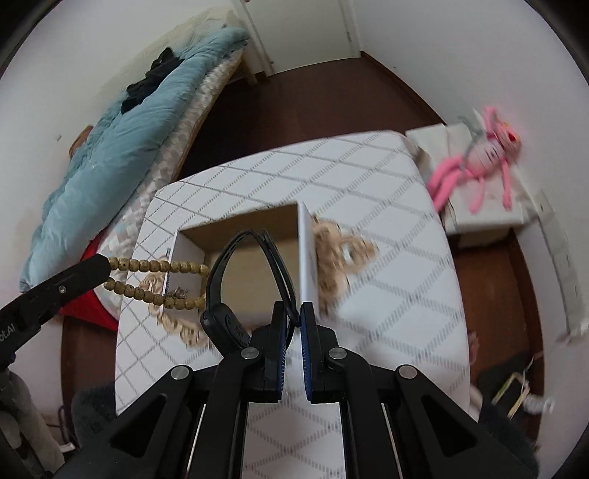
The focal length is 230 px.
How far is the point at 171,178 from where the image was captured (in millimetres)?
578

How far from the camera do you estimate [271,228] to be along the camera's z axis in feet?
0.937

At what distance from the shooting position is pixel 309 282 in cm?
21.4

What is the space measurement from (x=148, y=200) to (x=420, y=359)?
648 mm

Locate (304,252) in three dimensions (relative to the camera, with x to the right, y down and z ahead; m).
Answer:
(0.011, 0.002, 0.213)

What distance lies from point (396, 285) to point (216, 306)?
0.670 ft

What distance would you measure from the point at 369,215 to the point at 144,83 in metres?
1.594

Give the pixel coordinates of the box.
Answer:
[243,250]

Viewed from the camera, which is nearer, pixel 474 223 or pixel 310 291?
pixel 310 291

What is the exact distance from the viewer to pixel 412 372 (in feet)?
0.208

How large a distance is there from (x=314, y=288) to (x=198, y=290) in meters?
0.172

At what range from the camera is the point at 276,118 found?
4.110 feet

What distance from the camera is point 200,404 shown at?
62 millimetres

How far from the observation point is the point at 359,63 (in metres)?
1.419

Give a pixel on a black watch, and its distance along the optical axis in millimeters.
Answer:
(235, 294), 290 millimeters

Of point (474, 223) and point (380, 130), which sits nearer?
point (474, 223)

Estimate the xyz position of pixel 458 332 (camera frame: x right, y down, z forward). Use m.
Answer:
(0.186, 0.092, 0.192)

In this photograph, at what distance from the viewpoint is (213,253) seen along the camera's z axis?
1.086 ft
